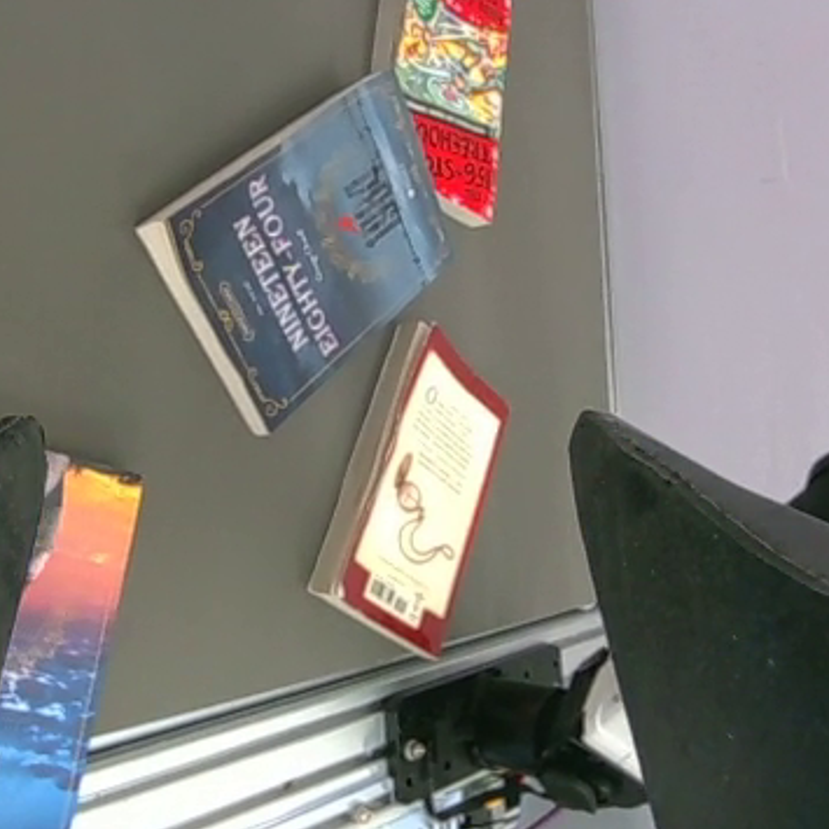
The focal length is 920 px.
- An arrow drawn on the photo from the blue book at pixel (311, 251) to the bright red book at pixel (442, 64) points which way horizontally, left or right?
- Right.
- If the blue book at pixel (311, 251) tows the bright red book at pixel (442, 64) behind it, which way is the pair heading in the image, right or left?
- Left.
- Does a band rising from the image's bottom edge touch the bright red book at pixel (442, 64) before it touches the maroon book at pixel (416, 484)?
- No.
